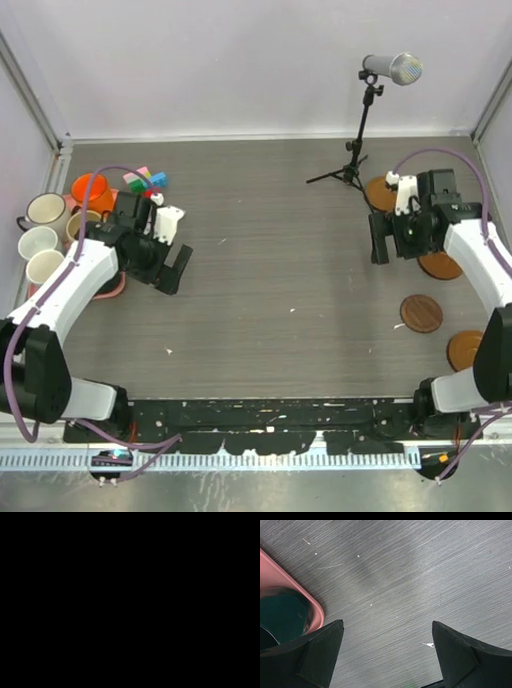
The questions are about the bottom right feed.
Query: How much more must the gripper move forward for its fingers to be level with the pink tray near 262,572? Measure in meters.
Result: About 0.085 m.
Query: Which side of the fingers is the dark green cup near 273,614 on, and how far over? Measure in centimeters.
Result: Left 12.2 cm.
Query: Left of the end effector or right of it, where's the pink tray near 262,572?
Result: Left.
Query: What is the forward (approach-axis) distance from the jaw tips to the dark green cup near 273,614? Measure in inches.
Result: About 0.5 in.
